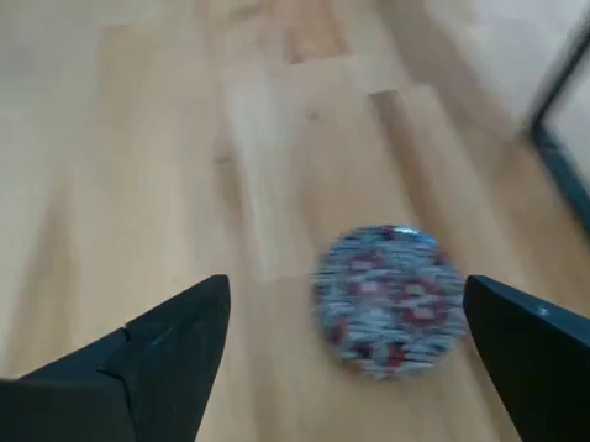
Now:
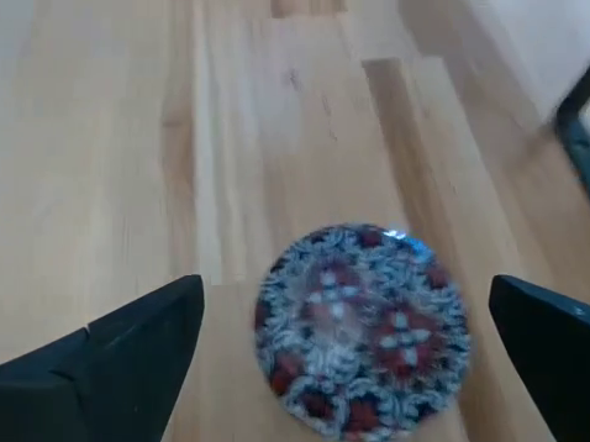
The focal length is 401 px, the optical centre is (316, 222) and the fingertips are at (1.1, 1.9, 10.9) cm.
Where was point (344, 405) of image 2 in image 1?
[385, 348]
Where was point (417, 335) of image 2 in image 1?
[431, 295]
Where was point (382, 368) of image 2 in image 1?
[407, 322]
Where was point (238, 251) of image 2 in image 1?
[288, 252]
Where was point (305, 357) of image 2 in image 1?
[352, 319]
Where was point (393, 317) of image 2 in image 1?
[410, 288]
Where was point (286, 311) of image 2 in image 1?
[337, 290]
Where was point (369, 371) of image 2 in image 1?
[399, 324]
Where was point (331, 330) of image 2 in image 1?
[369, 300]
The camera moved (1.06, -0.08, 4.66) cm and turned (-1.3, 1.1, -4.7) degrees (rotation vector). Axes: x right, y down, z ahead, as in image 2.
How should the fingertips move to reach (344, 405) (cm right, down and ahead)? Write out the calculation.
Match in image 1: (385, 348)
Lens distortion: small
Without the rotation = (385, 348) rotated by (1.3, -1.1, 4.7) degrees = (367, 343)
Disparity in y = 343 - 405 = -62 px
Pixels from centre = 343 - 222 = 121 px
Depth = (focal length × move down - pixels from centre × move ahead) / disparity = (401 × (-0.08) - 121 × 4.66) / (-62) = (-32.08 - 563.86) / (-62) = -595.94 / (-62) = 9.6 cm
Right of the camera = (x - centre x) × depth / focal length = (344 - 316) × 9.6 / 401 = 0.7 cm
Down from the camera = (y - centre y) × depth / focal length = (405 - 222) × 9.6 / 401 = 4.4 cm
Offset = (right, down, depth) - fingertips = (0.7, 4.4, 9.6) - (1.1, 1.9, 10.9) = (-0.4, 2.5, -1.3) cm
Between the fingers? no
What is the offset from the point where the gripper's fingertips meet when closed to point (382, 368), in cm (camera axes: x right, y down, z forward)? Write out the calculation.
Match in image 1: (407, 322)
Lens distortion: small
Without the rotation = (407, 322) rotated by (1.3, -1.1, 4.7) degrees = (390, 319)
Disparity in y = 319 - 368 = -49 px
Pixels from centre = 319 - 222 = 97 px
Depth = (focal length × move down - pixels from centre × move ahead) / disparity = (401 × (-0.08) - 97 × 4.66) / (-49) = (-32.08 - 452.02) / (-49) = -484.1 / (-49) = 9.9 cm
Right of the camera = (x - centre x) × depth / focal length = (382 - 316) × 9.9 / 401 = 1.6 cm
Down from the camera = (y - centre y) × depth / focal length = (368 - 222) × 9.9 / 401 = 3.6 cm
Offset = (right, down, depth) - fingertips = (1.6, 3.6, 9.9) - (1.1, 1.9, 10.9) = (0.5, 1.7, -1.0) cm
Between the fingers? maybe
